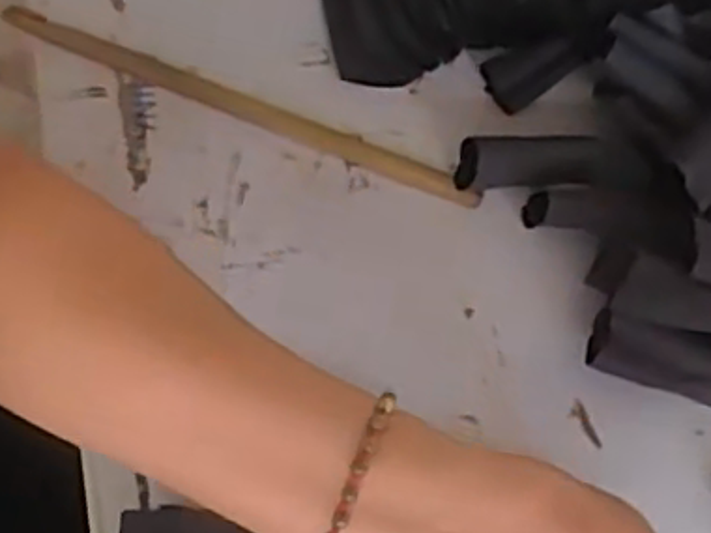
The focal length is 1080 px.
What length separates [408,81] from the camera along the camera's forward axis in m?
0.601

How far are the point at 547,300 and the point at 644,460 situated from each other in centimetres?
9.2

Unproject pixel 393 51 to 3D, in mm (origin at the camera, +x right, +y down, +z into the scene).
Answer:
(20, -118, 602)

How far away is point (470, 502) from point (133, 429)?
114 millimetres

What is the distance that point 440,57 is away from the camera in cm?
60.5

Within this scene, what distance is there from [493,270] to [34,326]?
10.72 inches

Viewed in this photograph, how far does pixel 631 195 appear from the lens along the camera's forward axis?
0.569m

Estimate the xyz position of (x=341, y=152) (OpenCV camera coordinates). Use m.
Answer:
(-0.008, -0.061, 0.578)

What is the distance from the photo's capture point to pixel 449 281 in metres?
0.558

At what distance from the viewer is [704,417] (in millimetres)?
548

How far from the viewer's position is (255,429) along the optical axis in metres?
0.352

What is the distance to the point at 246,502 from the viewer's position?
0.355 metres

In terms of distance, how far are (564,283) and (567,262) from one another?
1.1cm

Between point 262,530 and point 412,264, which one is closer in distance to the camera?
point 262,530

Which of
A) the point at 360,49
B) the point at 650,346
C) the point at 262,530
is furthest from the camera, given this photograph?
the point at 360,49

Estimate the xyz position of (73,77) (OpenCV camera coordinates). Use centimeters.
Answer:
(-15.1, -10.1, 57.0)

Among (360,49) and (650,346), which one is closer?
(650,346)

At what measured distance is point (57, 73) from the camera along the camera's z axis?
1.868ft

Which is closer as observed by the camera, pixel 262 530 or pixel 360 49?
pixel 262 530

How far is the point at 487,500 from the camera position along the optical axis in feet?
1.165

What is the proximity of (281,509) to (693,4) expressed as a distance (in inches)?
15.03

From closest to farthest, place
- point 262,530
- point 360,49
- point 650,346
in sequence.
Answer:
point 262,530 < point 650,346 < point 360,49

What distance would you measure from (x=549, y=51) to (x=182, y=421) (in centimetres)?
34.3
